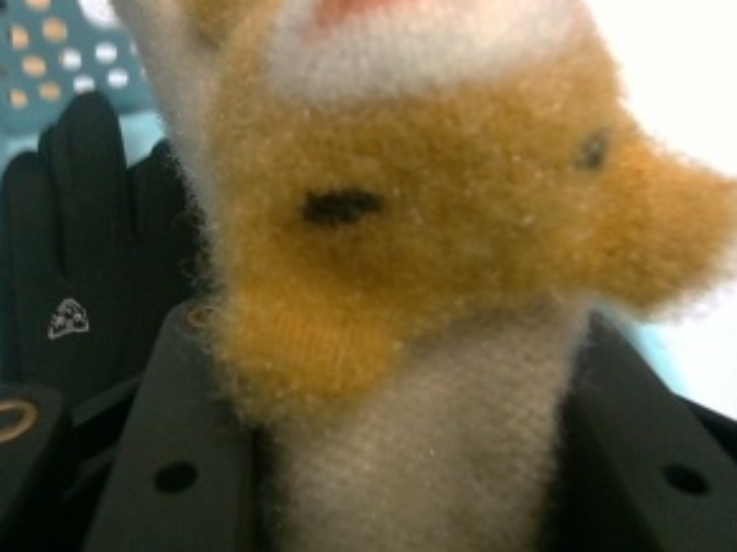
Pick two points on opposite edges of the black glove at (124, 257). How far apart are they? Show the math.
True span: about 7.3 cm
Opposite edges: (1, 253), (194, 260)
Apparent span = sqrt((194 - 1)^2 + (260 - 253)^2) = 193 px
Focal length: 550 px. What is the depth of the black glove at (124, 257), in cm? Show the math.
Distance from the camera = focal length * true span / apparent span = 550 * 7.3 / 193 = 20.8 cm
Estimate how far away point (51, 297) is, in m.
0.190
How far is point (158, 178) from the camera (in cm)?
21.2
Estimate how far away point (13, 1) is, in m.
0.201
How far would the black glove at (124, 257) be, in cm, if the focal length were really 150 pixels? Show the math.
Distance from the camera = focal length * true span / apparent span = 150 * 7.3 / 193 = 5.7 cm
